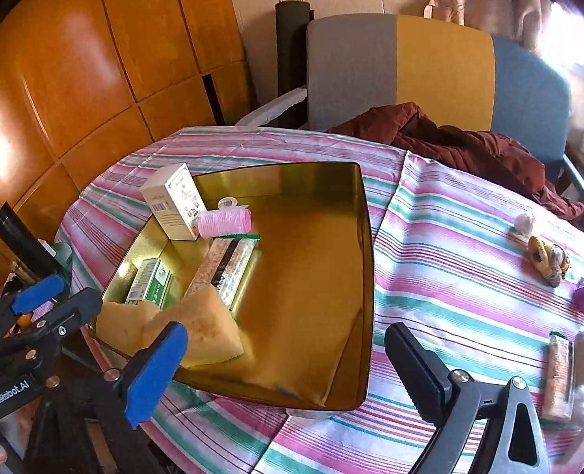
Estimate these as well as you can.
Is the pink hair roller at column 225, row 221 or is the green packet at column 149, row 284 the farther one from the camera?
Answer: That's the pink hair roller.
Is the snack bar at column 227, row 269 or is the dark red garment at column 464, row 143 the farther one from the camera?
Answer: That's the dark red garment.
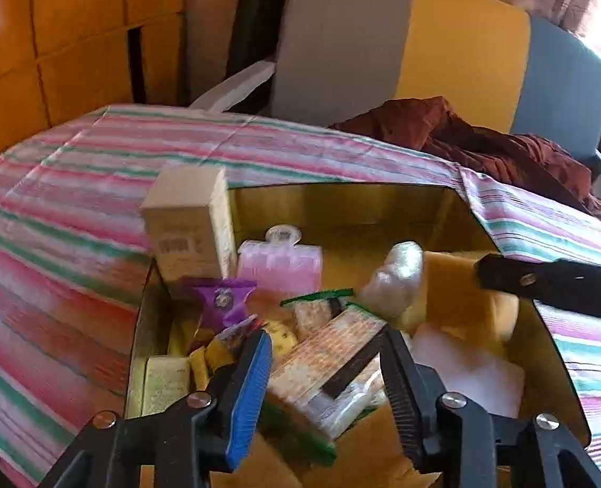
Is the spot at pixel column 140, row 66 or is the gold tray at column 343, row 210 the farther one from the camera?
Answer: That's the spot at pixel column 140, row 66.
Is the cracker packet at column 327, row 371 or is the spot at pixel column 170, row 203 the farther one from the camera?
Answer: That's the spot at pixel column 170, row 203.
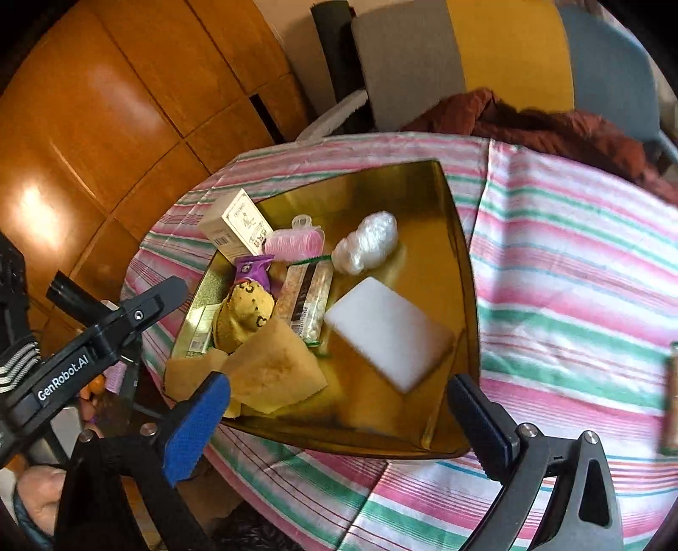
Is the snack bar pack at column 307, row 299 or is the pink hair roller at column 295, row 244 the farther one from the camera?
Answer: That's the pink hair roller.
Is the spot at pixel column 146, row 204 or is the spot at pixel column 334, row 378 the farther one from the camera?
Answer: That's the spot at pixel column 146, row 204.
